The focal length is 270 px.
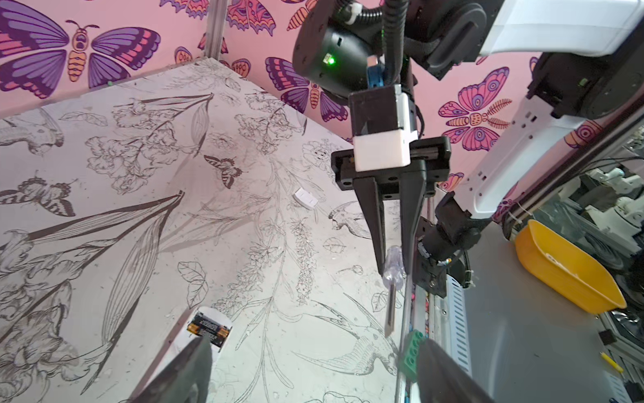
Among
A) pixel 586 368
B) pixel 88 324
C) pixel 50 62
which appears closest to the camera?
pixel 88 324

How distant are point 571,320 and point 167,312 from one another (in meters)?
0.860

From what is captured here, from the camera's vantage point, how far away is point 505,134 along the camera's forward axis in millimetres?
433

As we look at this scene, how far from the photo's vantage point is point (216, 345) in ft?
1.058

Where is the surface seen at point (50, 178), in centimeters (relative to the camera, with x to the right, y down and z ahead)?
(-38.9, -3.1, 37.9)

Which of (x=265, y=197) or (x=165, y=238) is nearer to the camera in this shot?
(x=165, y=238)

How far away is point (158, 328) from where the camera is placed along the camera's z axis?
0.322 metres

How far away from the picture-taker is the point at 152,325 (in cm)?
32.1

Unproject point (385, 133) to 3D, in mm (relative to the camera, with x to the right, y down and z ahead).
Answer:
(37, -38, 164)

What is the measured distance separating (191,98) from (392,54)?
616mm

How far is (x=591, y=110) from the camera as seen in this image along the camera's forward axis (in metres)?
0.346

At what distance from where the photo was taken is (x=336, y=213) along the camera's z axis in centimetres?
58.5

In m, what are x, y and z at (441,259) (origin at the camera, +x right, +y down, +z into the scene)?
(0.246, 0.111, 0.582)

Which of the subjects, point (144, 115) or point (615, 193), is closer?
point (144, 115)

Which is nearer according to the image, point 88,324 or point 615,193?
point 88,324

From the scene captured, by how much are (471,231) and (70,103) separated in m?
0.761

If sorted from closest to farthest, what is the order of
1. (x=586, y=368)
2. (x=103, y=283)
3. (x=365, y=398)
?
(x=103, y=283) < (x=365, y=398) < (x=586, y=368)

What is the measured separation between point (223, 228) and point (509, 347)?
56.7 cm

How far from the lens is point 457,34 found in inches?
9.17

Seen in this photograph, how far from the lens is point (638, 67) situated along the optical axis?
31.3cm

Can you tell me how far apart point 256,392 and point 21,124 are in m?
0.518

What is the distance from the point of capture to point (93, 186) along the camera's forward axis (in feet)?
1.312

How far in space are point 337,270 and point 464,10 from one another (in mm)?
379
